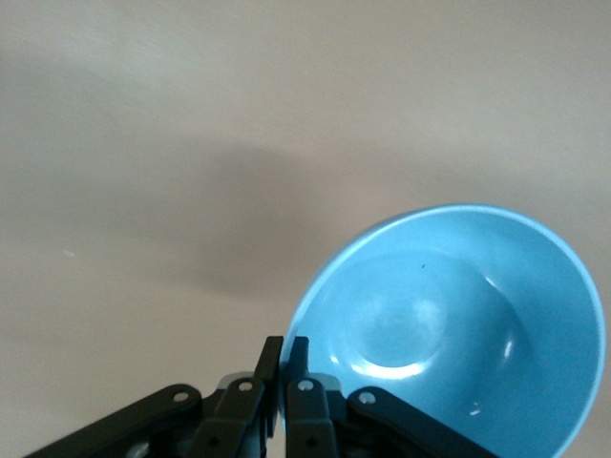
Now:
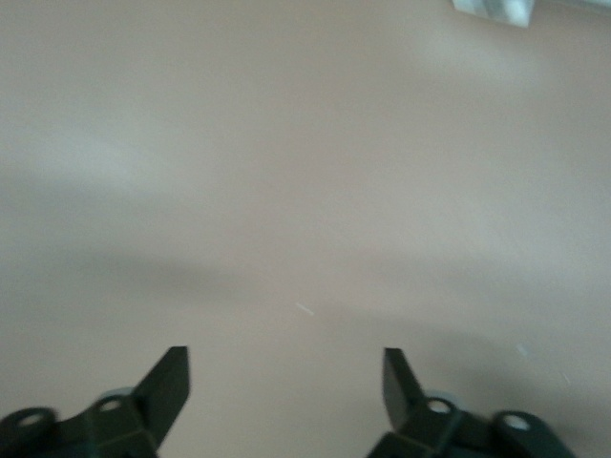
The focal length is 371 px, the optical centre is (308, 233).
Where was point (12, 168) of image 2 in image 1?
[112, 72]
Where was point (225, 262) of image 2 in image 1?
[361, 191]
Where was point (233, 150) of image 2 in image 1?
[380, 52]
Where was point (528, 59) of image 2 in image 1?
out of view
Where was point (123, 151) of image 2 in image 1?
[245, 51]
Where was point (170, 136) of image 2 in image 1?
[303, 33]
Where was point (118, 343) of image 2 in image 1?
[241, 274]
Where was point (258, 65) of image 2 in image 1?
out of view
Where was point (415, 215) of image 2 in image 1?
[586, 140]
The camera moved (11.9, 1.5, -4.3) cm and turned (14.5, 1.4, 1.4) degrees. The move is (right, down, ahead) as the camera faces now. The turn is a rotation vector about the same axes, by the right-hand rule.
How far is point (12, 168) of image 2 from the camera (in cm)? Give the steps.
Match in image 1: (112, 72)
Lens distortion: small
Without the rotation = (112, 72) rotated by (-14.5, -1.4, -1.4) degrees = (112, 178)
Parallax in x = 112 - 12 = 100 px
Pixels from centre = 112 - 308 = -196 px
Depth = (focal length · move right - pixels from centre · move ahead) / parallax = (371 · 11.9 - (-196) · (-4.3)) / 100 = (4414.9 - 842.8) / 100 = 3572.1 / 100 = 35.7 cm
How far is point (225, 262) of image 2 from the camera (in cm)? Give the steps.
Match in image 1: (361, 191)
Lens distortion: small
Without the rotation = (361, 191) rotated by (-14.5, -1.4, -1.4) degrees = (352, 284)
Parallax in x = 352 - 225 = 127 px
Pixels from centre = 352 - 308 = 44 px
Depth = (focal length · move right - pixels from centre · move ahead) / parallax = (371 · 11.9 - 44 · (-4.3)) / 127 = (4414.9 - (-189.2)) / 127 = 4604.1 / 127 = 36.3 cm
